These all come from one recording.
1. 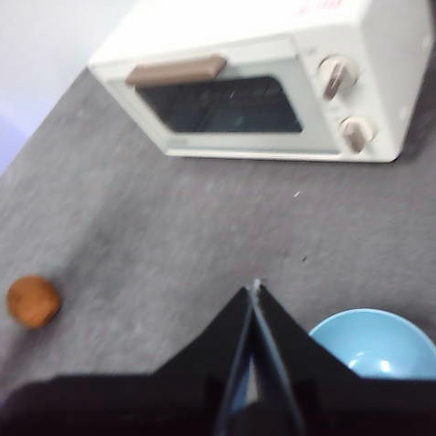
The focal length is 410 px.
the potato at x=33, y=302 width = 7.3 cm.
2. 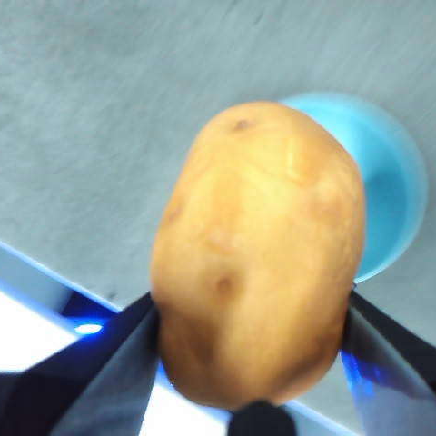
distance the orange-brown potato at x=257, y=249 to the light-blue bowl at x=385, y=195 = 19.1 cm.
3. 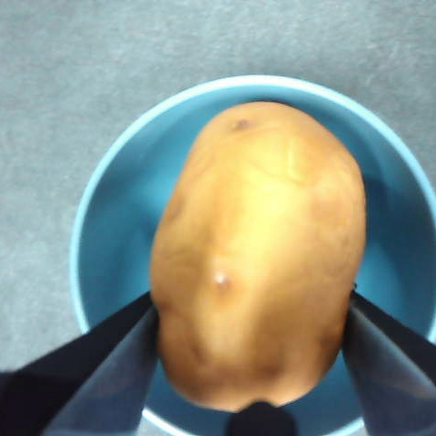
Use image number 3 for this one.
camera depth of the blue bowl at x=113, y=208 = 14.8 cm.
